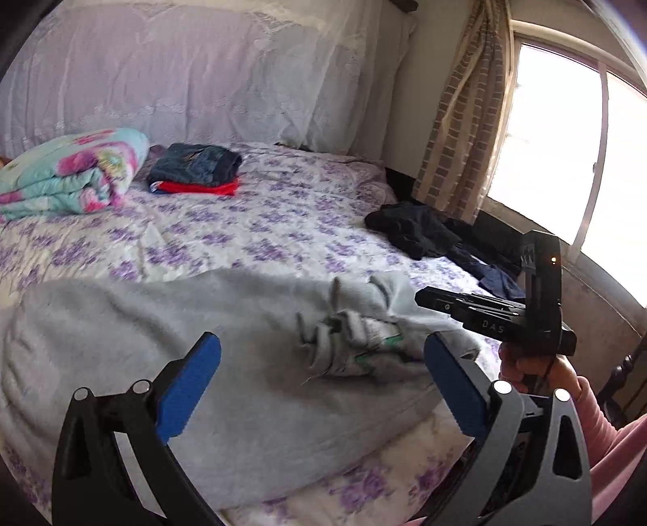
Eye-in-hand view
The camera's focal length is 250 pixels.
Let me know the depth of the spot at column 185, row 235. 36.8 centimeters.
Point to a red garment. column 208, row 189
